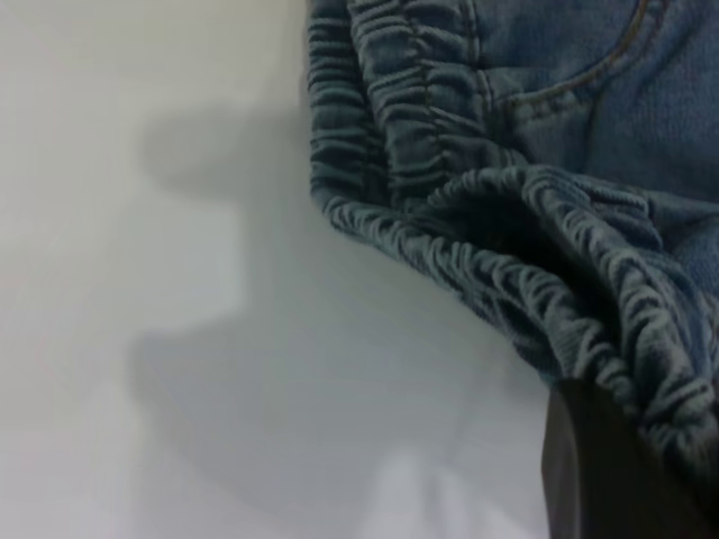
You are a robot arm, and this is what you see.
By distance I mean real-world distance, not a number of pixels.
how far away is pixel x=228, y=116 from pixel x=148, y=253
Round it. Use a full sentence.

The estimated distance from pixel x=228, y=116 to pixel x=148, y=253 is 5 centimetres.

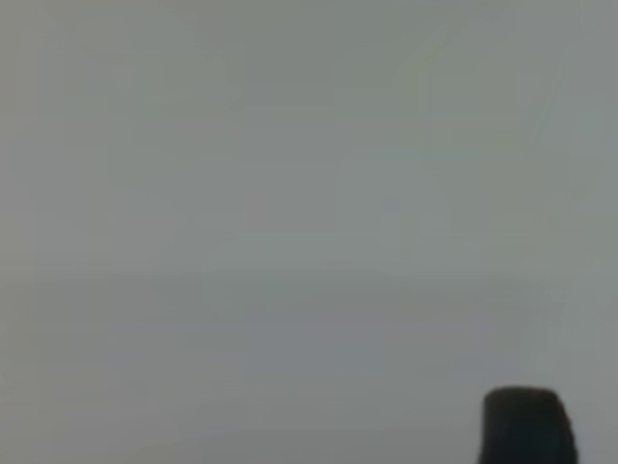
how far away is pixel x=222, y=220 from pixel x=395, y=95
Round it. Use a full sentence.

The estimated distance from pixel x=222, y=220 to pixel x=395, y=95 is 10 centimetres.

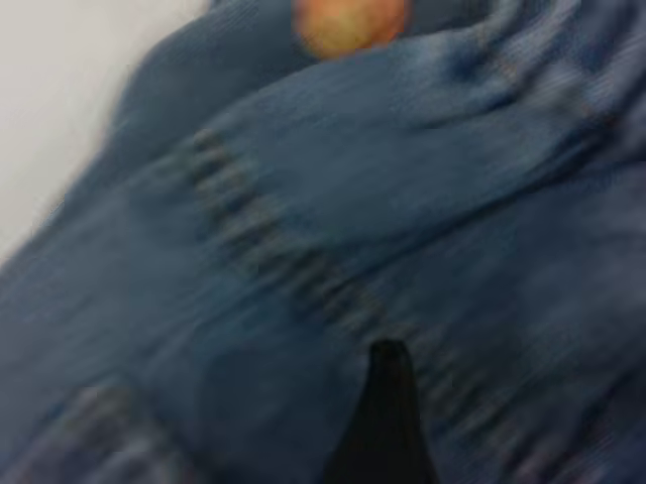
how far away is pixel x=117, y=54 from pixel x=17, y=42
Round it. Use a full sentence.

The estimated distance from pixel x=117, y=54 to pixel x=17, y=42 is 3 centimetres.

